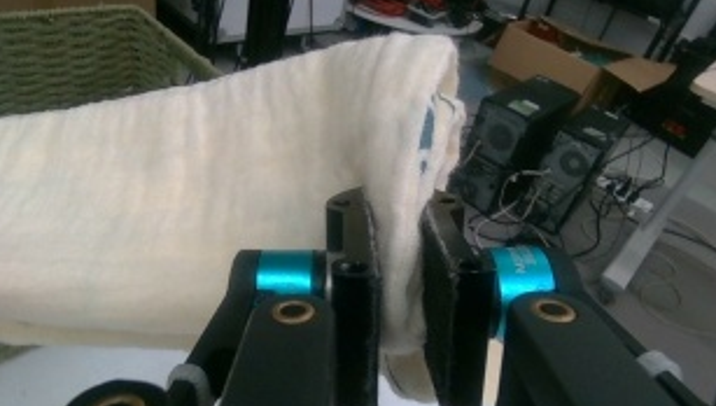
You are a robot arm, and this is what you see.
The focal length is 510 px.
Query: Compute the depth of the cloth @ [136, 215] in camera coordinates. Use m.
Result: 0.146 m
Query: distance from camera to pixel [47, 351]? Use m.
Result: 0.324 m
Query: Given pixel [162, 309] and pixel [532, 94], return the one farther from the camera.
Result: pixel [532, 94]
Query: Work out how far pixel [684, 281] is from the camera's viewpoint. Use m.
Result: 1.664 m
Query: Please compare pixel [215, 360] and pixel [486, 127] and say which is nearer to the camera.
Result: pixel [215, 360]
Query: please estimate depth for pixel [532, 178]
Use m.
Result: 1.645 m
Query: Measure the cloth @ [136, 215] to pixel [532, 94], straight line. Use m.
Result: 1.681 m
